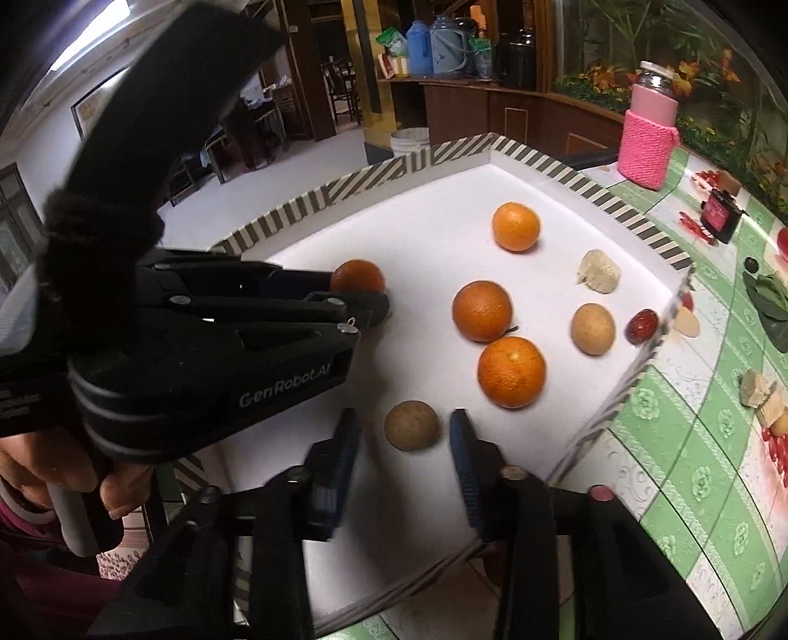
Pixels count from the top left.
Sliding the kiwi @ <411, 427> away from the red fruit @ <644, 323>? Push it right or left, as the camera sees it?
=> Left
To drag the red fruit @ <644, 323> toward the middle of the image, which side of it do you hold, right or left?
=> Left
